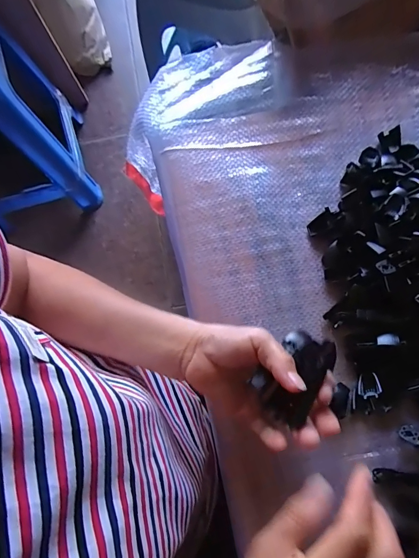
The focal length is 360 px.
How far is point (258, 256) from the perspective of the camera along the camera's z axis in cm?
35.8

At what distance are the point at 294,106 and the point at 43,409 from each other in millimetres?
364

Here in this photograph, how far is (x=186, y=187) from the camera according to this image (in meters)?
0.384

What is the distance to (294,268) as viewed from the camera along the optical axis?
1.158 feet

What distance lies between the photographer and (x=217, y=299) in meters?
0.348

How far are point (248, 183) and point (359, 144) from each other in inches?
4.76

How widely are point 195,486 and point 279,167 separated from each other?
0.320 m

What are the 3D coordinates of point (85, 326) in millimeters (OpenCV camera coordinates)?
(-108, 46, 327)

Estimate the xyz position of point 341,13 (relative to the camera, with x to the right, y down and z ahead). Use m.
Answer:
(0.133, -0.253, 0.397)

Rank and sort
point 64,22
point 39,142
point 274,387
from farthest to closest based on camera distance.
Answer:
point 64,22, point 39,142, point 274,387

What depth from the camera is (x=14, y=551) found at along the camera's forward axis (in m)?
0.155

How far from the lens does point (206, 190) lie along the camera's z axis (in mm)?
380

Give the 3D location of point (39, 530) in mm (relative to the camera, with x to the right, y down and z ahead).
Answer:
(-83, 124, 165)

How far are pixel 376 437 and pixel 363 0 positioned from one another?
0.420 meters

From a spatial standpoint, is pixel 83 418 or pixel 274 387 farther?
pixel 274 387

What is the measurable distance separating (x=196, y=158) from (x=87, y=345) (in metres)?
0.213

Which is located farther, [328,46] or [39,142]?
[39,142]

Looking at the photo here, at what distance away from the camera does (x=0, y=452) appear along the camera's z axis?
0.169 m

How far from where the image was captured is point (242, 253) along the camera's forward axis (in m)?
0.361

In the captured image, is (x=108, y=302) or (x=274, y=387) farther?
(x=108, y=302)

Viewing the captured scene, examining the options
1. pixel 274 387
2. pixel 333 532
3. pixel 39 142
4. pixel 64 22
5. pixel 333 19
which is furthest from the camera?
pixel 64 22

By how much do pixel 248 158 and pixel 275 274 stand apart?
0.400 ft

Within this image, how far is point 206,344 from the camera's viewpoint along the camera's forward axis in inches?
11.27
